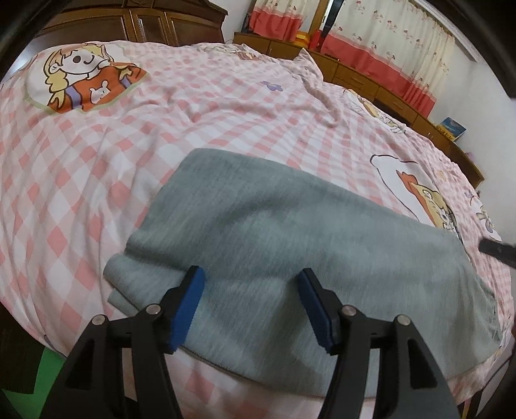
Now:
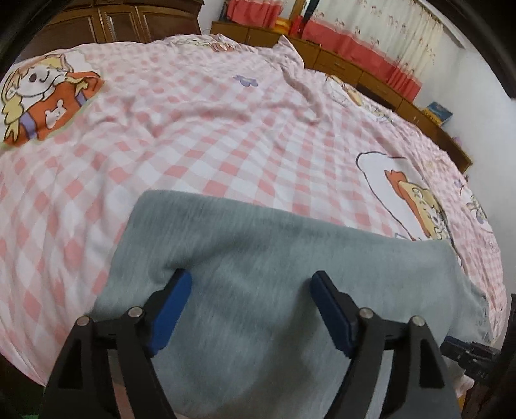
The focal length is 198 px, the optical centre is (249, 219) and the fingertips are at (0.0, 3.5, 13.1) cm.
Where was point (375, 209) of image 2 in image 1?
[388, 197]
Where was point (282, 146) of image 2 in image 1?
[305, 141]
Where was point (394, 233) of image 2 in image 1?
[405, 215]
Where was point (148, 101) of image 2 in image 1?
[187, 92]
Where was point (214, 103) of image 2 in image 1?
[246, 101]
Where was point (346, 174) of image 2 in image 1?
[361, 167]
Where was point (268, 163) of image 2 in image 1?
[294, 150]
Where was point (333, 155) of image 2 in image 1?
[350, 153]
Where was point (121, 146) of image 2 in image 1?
[167, 121]
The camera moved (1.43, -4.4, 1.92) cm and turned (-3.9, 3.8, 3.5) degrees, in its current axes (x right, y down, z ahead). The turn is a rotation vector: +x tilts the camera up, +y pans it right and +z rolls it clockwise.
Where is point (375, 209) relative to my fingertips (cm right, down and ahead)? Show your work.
In image 1: (388, 197)
Lens distortion: too large to triangulate
Depth ~ 20.7 cm
Right of the camera ~ 15.5 cm
Down from the camera ~ -1.3 cm
From the fingertips = (right, down, depth) - fingertips = (15.5, -1.3, 20.7) - (0.0, 3.5, 13.1) = (15.5, -4.8, 7.6) cm
Between the fingers? no
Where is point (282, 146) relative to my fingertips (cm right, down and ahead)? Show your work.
In image 1: (305, 141)
Lens distortion: too large to triangulate
Depth ~ 25.5 cm
Right of the camera ~ 4.5 cm
Down from the camera ~ -10.0 cm
From the fingertips = (right, down, depth) - fingertips = (4.5, -10.0, 25.5) - (0.0, 3.5, 13.1) = (4.5, -13.5, 12.4) cm
Between the fingers? no
